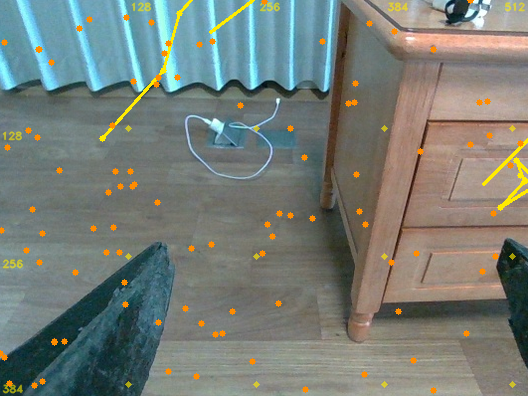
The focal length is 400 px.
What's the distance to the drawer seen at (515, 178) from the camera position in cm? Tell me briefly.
About 46.7 cm.
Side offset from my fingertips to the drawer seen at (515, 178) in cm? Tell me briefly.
25.8 cm to the right.
